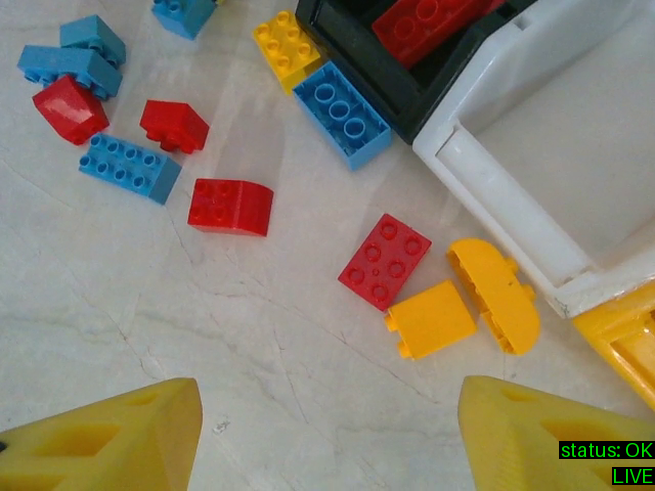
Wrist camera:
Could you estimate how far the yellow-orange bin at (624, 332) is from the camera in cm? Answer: 17.7
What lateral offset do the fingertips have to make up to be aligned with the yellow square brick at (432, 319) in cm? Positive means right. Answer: 5.7
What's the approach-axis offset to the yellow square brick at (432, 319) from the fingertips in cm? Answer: 11.0
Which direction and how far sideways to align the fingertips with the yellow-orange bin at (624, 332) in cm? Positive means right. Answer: 13.2
